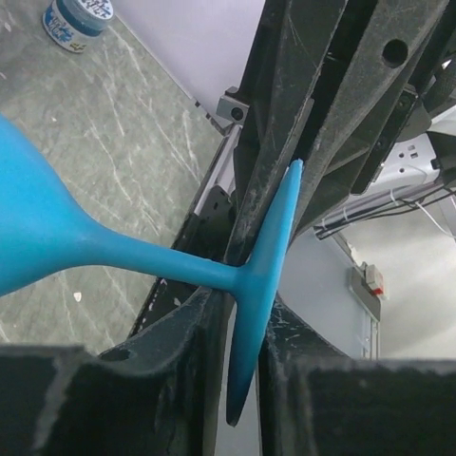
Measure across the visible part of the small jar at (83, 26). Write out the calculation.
Actual span ≈ 7.8 cm
Endpoints: (44, 26), (105, 26)
Span in pixels = 105 - 44 = 61 px
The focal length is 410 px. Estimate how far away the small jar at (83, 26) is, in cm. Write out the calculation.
Distance = focal length · actual span / span in pixels = 410 · 7.8 / 61 = 52.4 cm
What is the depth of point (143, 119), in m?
0.611
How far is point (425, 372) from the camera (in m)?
0.033
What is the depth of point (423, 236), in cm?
113.5
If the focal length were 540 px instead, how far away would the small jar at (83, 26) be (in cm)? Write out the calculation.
Distance = focal length · actual span / span in pixels = 540 · 7.8 / 61 = 69.0 cm
